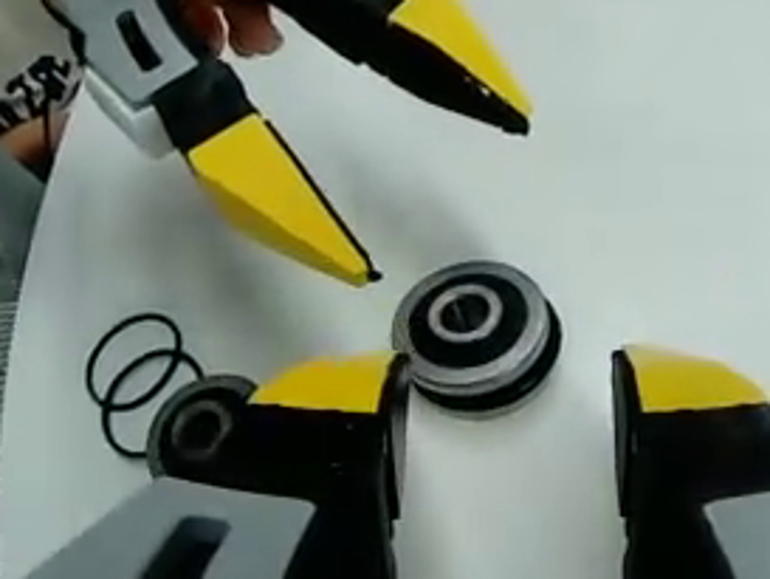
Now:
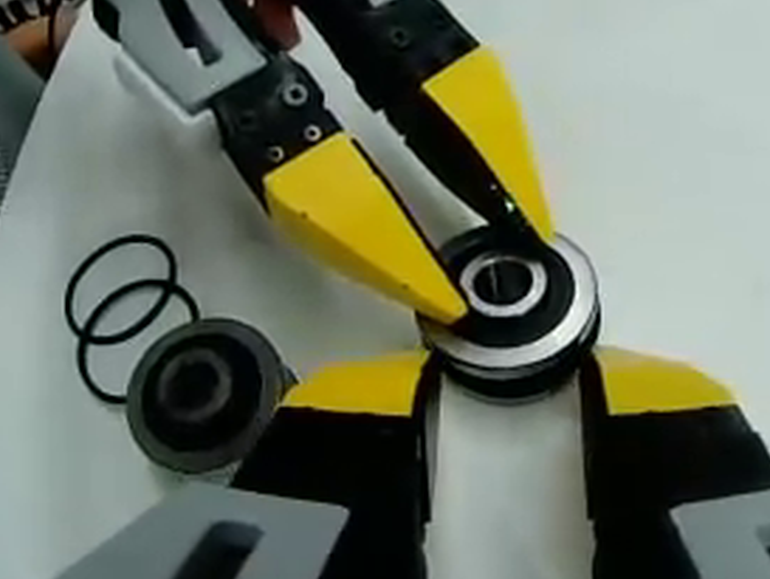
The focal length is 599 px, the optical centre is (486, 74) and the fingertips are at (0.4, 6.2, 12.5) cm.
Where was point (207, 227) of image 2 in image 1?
[197, 291]
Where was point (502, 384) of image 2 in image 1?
[463, 399]
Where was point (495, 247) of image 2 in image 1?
[459, 282]
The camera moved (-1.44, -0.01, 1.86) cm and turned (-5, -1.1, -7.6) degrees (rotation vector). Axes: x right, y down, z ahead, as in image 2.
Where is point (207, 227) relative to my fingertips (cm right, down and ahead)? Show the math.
In image 1: (197, 291)
Lens distortion: too large to triangulate
Depth by eye ≈ 17.2 cm
Right of the camera ≈ -8.9 cm
Down from the camera ≈ 4.9 cm
From the fingertips = (right, down, depth) − fingertips = (-8.9, 4.9, 17.2) − (0.4, 6.2, 12.5) = (-9.3, -1.3, 4.7) cm
Would the fingertips close on that exact spot? no
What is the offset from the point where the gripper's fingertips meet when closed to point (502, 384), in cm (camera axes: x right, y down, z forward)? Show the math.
In image 1: (463, 399)
Lens distortion: too large to triangulate
Depth by eye ≈ 11.4 cm
Right of the camera ≈ 0.3 cm
Down from the camera ≈ 6.5 cm
From the fingertips = (right, down, depth) − fingertips = (0.3, 6.5, 11.4) − (0.4, 6.2, 12.5) = (-0.1, 0.3, -1.1) cm
Would the fingertips close on that exact spot? yes
